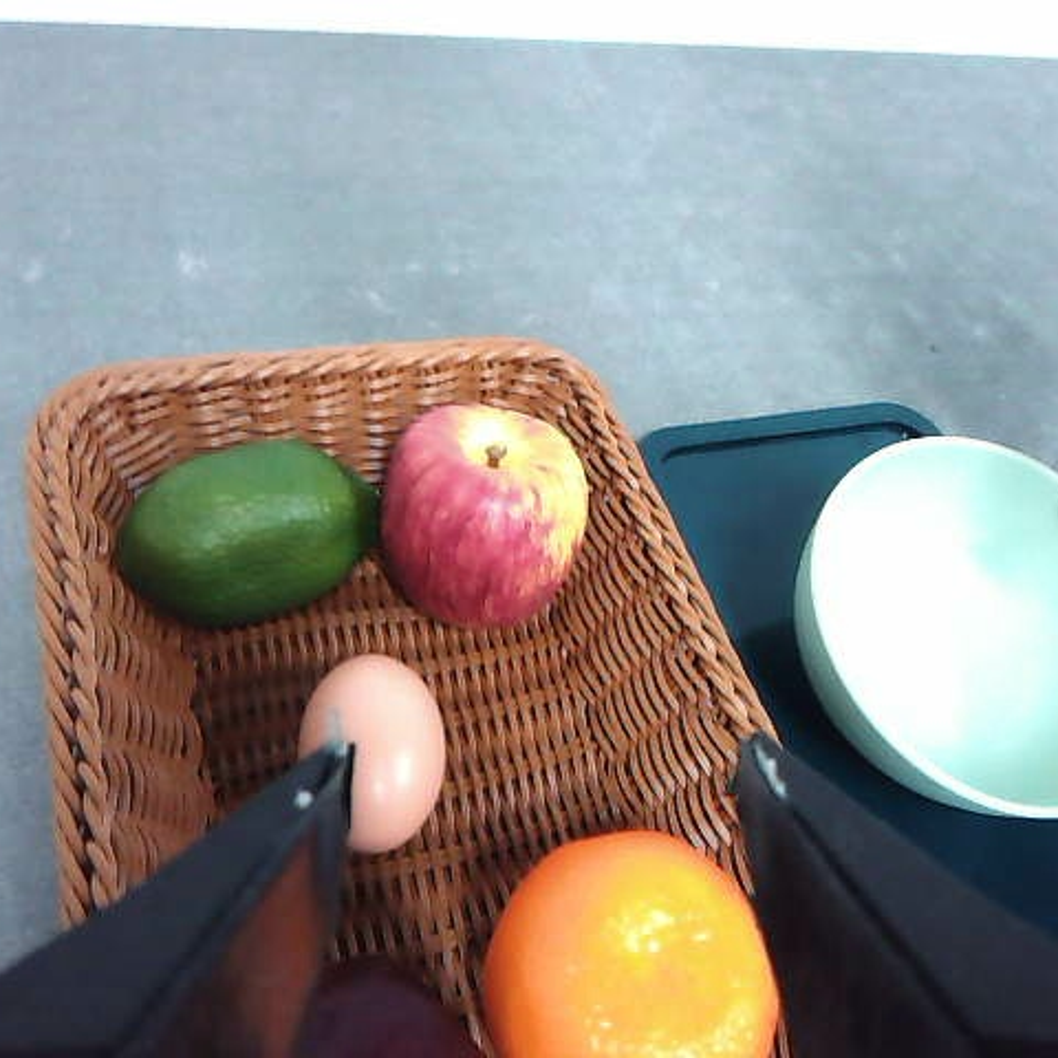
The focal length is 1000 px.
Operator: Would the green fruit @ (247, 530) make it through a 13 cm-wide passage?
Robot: Yes.
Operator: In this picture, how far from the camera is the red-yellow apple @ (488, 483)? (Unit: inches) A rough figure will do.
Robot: Around 13 in.
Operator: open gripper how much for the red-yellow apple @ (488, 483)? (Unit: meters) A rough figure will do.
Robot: Around 0.07 m.
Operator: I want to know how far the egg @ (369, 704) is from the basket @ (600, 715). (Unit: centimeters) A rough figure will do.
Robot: Around 9 cm.
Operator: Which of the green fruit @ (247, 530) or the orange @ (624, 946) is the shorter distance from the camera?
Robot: The orange.
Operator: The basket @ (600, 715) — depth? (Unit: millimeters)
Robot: Around 352 mm.
